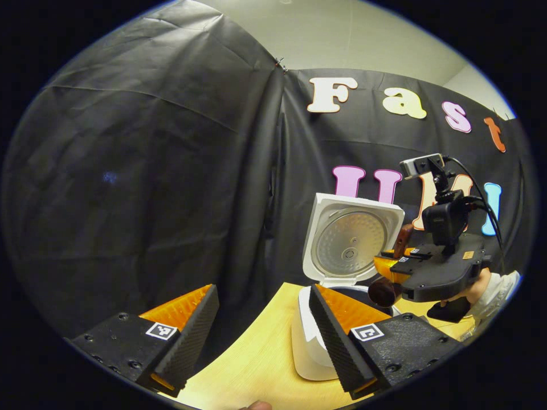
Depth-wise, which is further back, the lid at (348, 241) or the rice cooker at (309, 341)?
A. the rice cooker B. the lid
B
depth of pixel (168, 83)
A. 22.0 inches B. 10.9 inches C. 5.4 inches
B
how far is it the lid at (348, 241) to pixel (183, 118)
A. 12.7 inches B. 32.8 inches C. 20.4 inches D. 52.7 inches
C
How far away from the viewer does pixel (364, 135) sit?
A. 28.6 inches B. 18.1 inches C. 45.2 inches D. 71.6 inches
A
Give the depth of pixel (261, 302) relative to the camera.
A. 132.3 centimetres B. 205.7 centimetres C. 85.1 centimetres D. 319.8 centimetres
C
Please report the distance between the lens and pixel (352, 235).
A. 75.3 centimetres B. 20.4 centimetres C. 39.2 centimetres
C
